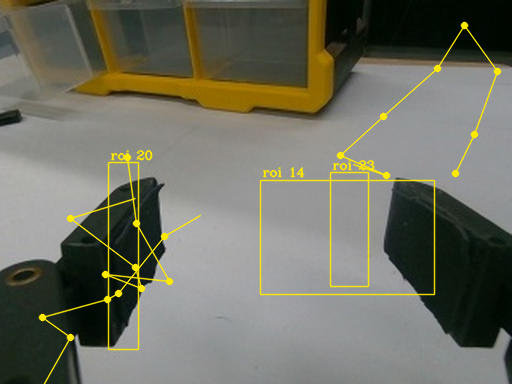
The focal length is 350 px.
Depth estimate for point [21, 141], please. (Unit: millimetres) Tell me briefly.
About 317mm.
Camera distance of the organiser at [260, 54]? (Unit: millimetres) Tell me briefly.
Roughly 305mm.
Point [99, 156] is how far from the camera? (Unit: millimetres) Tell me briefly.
Approximately 285mm.
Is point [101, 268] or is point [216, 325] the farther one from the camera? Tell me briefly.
Point [216, 325] is further away.
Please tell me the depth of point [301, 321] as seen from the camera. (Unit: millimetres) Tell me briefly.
Around 154mm.
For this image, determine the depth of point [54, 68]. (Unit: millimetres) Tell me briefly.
The depth is 339mm.
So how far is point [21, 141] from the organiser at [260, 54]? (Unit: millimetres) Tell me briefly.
Around 235mm.
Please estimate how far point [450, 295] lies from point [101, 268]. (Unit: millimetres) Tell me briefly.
About 76mm apart.
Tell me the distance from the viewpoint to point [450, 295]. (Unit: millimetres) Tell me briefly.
Approximately 80mm.
